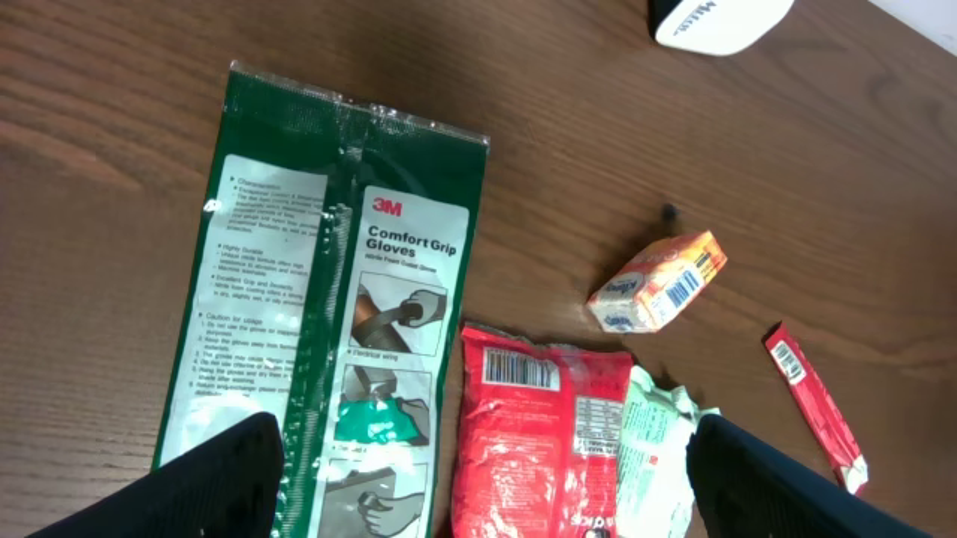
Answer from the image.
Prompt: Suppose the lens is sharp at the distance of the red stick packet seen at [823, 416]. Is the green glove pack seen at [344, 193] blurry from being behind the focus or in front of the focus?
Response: In front of the focus.

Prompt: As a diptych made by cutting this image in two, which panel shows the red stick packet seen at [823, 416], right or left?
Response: Right.

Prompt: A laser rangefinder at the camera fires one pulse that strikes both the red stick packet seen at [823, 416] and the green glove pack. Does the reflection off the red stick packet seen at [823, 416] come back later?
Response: Yes.

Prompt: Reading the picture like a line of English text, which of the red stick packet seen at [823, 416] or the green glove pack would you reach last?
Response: The red stick packet.

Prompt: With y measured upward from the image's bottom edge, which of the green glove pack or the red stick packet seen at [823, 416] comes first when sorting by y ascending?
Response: The red stick packet.

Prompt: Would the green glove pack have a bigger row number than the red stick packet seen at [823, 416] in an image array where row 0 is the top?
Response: No.

